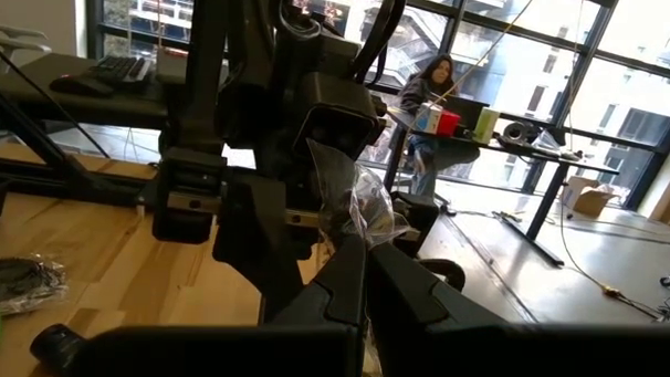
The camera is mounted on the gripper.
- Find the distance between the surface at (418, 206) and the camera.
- Around 252mm
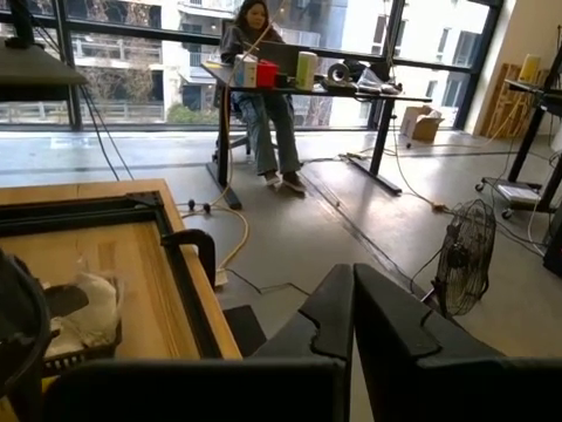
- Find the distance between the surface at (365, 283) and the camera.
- Around 88mm
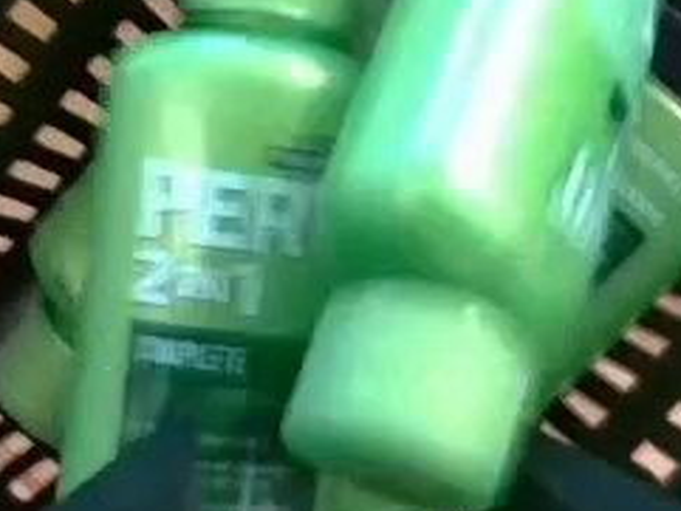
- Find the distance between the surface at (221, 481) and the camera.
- Around 110mm
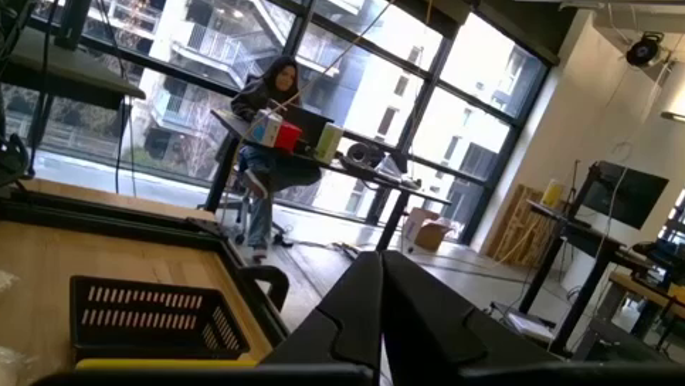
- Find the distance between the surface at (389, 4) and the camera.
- Around 3975mm
